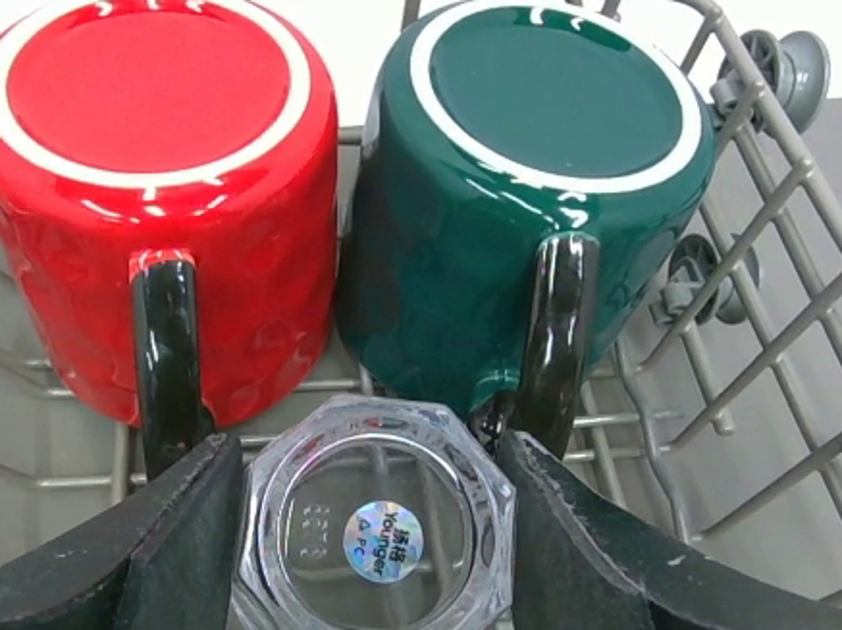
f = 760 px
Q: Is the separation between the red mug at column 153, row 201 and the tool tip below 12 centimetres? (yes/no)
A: Yes
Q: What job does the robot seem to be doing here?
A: Loading or unloading a dish rack
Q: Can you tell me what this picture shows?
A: A gripper with dark fingers holds a clear octagonal cup with a shiny round sticker, next to an upside-down red mug and an upside-down green mug in a grey wire rack.
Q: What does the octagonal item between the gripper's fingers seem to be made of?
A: Clear plastic
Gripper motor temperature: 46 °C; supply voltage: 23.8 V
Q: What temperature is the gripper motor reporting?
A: 46 °C
